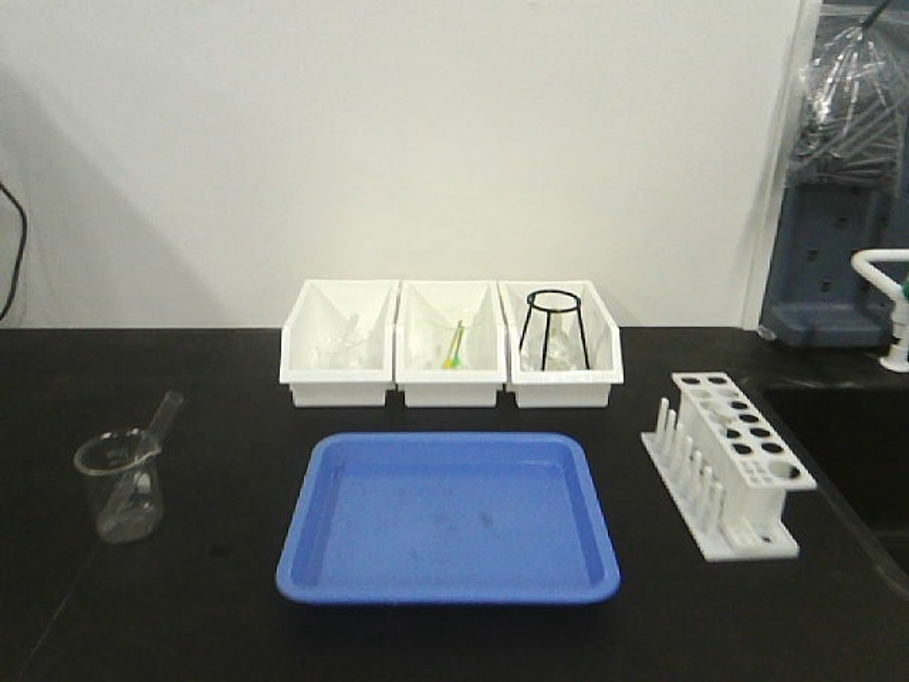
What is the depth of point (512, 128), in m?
1.103
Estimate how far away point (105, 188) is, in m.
1.139
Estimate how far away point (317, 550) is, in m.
0.740
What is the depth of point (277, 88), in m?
1.082
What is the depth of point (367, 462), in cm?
87.9
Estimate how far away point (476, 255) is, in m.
1.187
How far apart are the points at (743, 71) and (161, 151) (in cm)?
92.1
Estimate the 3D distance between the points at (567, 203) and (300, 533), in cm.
69.1
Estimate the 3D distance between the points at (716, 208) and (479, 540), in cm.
72.4
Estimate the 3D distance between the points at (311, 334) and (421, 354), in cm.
18.3
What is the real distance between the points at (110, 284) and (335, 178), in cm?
44.2
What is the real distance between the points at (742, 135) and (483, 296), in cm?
48.7
